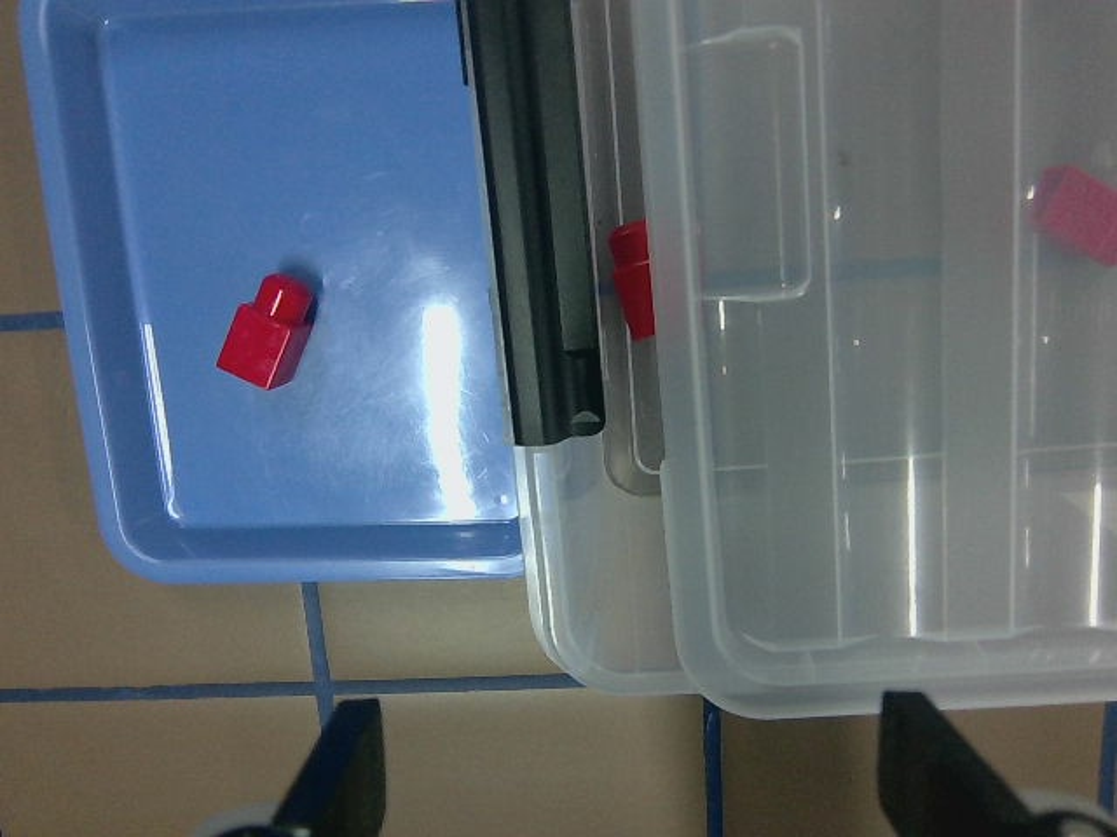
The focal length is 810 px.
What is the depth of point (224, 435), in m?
0.47
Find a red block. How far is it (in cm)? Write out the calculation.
Pixel: (269, 330)
Endpoints: (249, 381), (291, 277)
Span in pixels = √((291 - 249)² + (381 - 277)²) = 112 px
Real span ≈ 5.9 cm
Depth = focal length × real span / span in pixels = 810 × 5.9 / 112 = 42.7 cm
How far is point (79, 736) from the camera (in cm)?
51.8
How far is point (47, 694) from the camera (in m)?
0.51
